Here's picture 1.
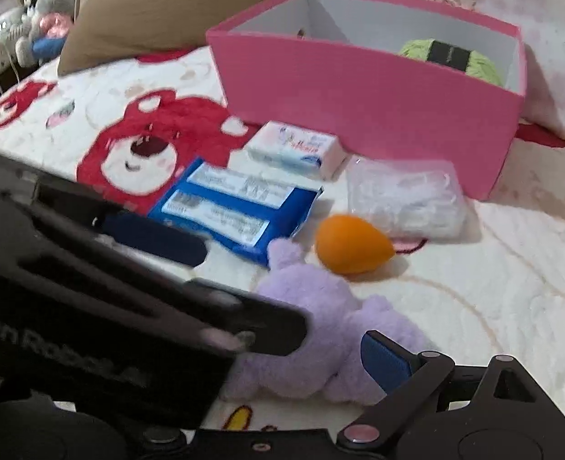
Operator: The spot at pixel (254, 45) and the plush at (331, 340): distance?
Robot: 249 mm
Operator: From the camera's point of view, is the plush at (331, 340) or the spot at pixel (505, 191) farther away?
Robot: the spot at pixel (505, 191)
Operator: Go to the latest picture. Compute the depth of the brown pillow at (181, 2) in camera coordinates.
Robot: 484 mm
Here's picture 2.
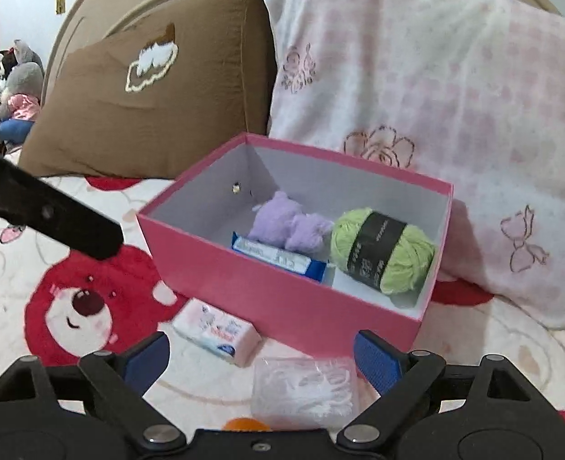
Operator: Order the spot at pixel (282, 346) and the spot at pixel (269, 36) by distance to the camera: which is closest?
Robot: the spot at pixel (282, 346)
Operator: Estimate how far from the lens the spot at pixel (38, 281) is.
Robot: 385 mm
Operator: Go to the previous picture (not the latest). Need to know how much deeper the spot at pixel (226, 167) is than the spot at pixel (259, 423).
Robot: 163 mm
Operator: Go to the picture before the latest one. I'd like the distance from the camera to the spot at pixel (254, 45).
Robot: 269 mm
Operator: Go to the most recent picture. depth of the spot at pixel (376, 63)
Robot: 384 mm
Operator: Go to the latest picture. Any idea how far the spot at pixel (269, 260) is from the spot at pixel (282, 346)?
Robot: 101 mm
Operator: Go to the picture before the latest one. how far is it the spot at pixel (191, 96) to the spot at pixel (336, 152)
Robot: 237 mm
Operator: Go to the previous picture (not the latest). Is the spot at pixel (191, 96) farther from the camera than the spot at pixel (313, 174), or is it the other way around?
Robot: the spot at pixel (191, 96)
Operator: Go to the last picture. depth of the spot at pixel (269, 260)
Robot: 381 mm
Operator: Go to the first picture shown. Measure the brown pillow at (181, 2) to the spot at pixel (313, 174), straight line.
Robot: 452 mm
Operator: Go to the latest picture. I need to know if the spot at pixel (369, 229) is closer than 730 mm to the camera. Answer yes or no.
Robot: yes
